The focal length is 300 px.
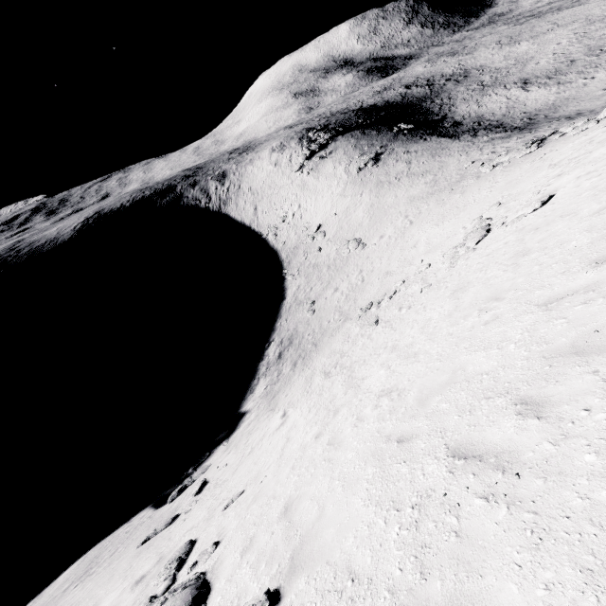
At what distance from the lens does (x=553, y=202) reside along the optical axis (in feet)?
39.9

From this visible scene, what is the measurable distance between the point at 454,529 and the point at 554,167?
2028cm

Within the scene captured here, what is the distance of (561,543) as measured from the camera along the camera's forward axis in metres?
2.56

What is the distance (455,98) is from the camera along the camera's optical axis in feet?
194

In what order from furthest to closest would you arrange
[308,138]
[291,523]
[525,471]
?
[308,138] > [291,523] > [525,471]

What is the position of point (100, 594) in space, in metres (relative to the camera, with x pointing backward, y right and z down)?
(-10.46, -6.98, 10.05)

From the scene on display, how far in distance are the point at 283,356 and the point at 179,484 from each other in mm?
12943

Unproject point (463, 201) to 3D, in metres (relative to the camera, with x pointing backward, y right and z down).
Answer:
(-26.06, 13.80, -8.76)

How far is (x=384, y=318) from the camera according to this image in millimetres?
19281

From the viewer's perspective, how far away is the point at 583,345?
4.47m

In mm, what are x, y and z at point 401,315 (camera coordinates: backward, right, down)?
(-17312, 5600, 730)

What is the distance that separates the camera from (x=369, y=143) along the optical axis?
5119cm

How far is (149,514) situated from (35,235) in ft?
265

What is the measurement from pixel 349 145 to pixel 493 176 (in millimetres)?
33656

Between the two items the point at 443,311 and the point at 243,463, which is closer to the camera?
the point at 443,311

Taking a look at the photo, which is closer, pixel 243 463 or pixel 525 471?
pixel 525 471

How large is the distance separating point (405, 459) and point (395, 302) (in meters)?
15.7

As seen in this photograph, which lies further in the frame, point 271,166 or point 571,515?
point 271,166

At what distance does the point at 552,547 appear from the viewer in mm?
2586

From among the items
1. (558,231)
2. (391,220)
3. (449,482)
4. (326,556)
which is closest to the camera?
(449,482)

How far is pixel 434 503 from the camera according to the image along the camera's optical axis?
13.2ft

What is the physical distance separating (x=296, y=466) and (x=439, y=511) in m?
6.80

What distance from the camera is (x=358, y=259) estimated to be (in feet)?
114
